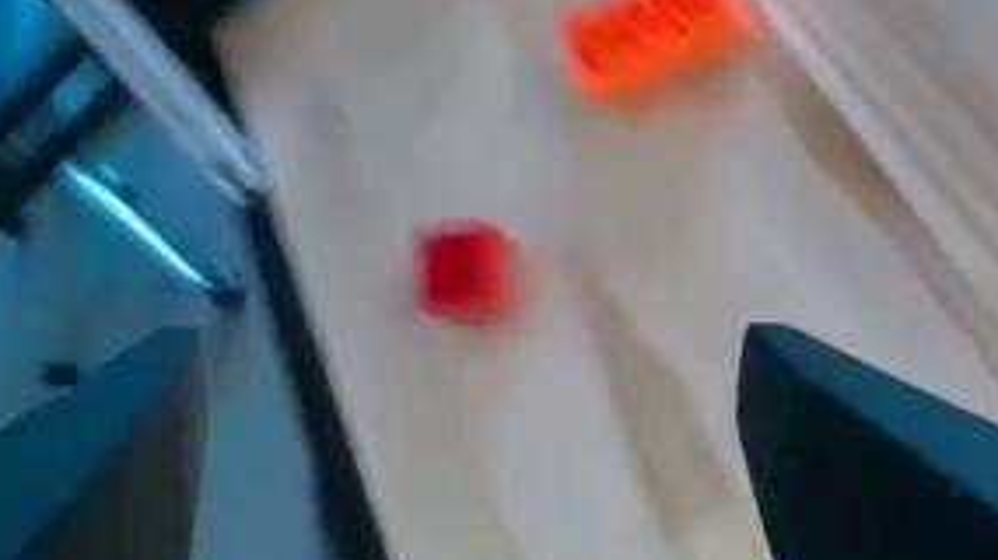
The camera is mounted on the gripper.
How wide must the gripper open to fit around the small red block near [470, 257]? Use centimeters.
Roughly 3.8 centimeters.
